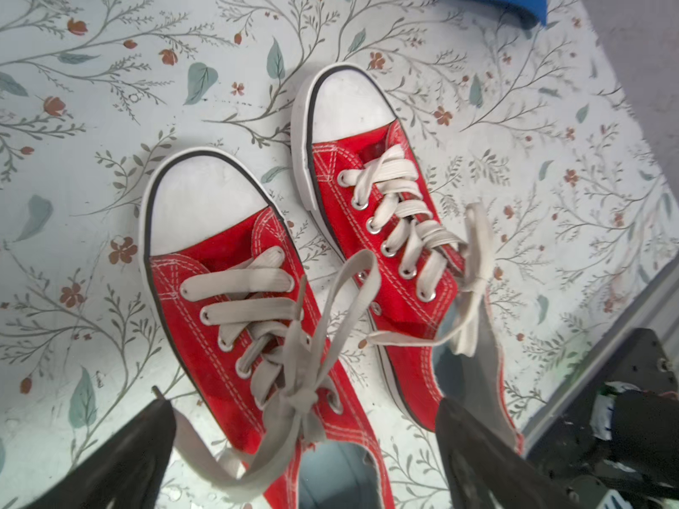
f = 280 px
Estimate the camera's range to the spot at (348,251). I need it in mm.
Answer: About 190 millimetres
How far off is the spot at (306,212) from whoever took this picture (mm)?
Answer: About 210 millimetres
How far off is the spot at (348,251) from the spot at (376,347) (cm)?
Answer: About 7.6 centimetres
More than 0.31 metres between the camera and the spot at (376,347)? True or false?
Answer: False
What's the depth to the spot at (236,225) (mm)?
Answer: About 167 millimetres
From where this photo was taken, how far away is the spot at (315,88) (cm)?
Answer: About 18.6 centimetres
